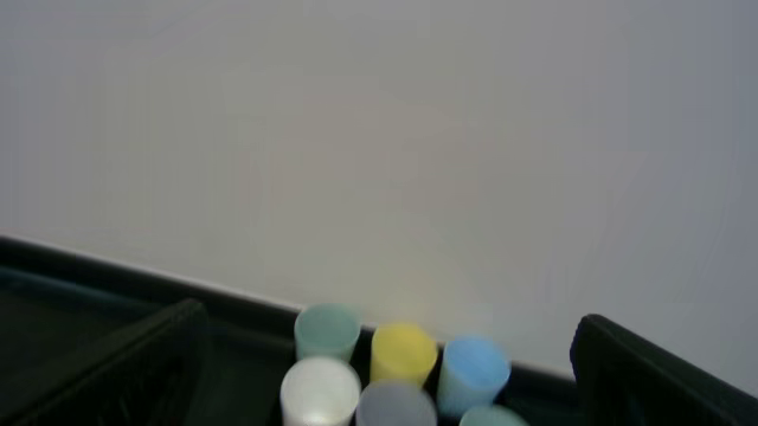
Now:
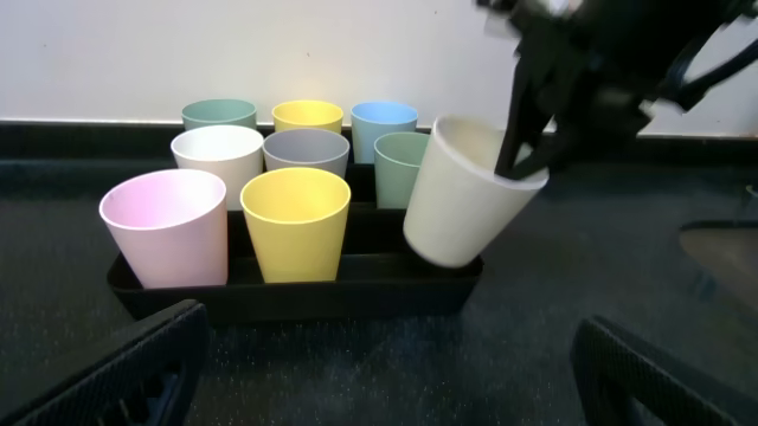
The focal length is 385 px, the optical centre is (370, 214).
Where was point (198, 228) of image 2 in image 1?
out of view
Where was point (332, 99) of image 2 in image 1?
[429, 327]
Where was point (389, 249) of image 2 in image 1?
out of view
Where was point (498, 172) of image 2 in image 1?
out of view
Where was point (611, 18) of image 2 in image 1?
out of view
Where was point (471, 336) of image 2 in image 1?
out of view
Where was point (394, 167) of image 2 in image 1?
out of view
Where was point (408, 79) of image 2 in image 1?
[506, 325]
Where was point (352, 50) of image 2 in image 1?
[457, 294]
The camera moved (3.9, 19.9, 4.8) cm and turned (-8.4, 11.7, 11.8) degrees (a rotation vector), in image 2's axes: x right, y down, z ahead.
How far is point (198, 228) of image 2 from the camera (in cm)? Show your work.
In image 1: out of view, so can't triangulate
Estimated depth ~ 23.9 cm
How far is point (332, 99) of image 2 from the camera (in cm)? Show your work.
In image 1: (429, 327)
Lens distortion: small
Without the rotation = (429, 327) rotated by (8.4, -11.7, -11.8) degrees = (365, 261)
Parallax in y = 261 - 99 = 162 px
Pixels from centre = 261 - 214 = 47 px
Depth = (focal length * move down - pixels from centre * move ahead) / parallax = (385 * 19.9 - 47 * 4.8) / 162 = (7661.5 - 225.6) / 162 = 7435.9 / 162 = 45.9 cm
